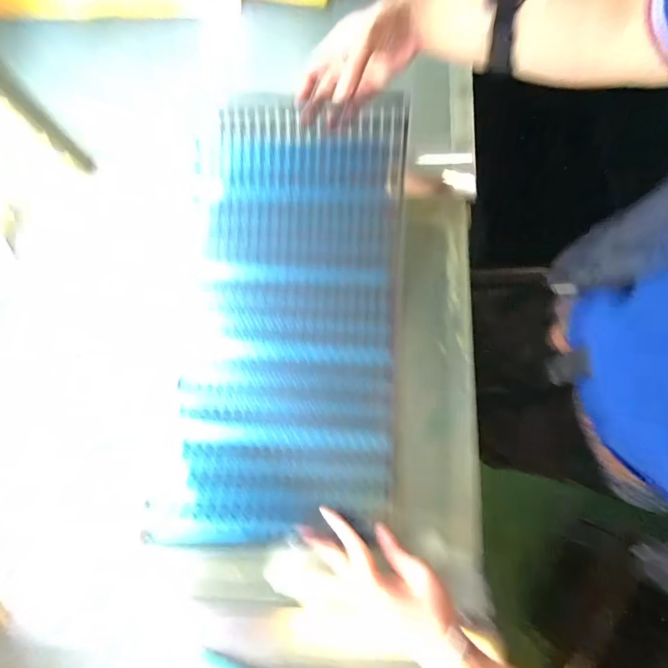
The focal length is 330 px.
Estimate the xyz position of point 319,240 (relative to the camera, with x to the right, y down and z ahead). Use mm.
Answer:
(-17, -111, 398)

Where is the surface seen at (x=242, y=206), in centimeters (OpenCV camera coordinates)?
(-10.8, -15.1, 39.8)

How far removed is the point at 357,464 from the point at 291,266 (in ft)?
0.773

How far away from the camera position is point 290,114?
0.390m

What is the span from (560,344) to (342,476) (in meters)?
0.334

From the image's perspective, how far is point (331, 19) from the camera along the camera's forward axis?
0.518m

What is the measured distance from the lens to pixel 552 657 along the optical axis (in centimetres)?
84.1

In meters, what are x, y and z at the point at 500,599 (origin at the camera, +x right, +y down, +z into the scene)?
(0.477, 0.762, 0.960)

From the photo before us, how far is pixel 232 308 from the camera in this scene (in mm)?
396

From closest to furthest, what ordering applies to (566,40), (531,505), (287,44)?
(566,40) → (287,44) → (531,505)

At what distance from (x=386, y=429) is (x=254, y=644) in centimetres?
24.2

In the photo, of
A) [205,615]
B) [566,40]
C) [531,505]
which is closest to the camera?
[566,40]

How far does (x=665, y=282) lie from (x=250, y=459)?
36.5 centimetres

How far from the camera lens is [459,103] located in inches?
19.14

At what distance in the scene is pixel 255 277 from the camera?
1.317 ft

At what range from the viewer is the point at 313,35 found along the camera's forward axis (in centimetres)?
53.4

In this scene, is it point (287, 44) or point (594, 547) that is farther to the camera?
point (594, 547)

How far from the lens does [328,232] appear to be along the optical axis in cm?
39.9

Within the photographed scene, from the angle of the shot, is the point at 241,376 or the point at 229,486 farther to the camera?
the point at 241,376

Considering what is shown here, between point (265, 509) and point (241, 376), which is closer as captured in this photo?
point (265, 509)

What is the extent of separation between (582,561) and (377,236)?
1217mm

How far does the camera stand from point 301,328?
391 mm

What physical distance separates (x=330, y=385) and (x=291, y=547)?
0.166 m
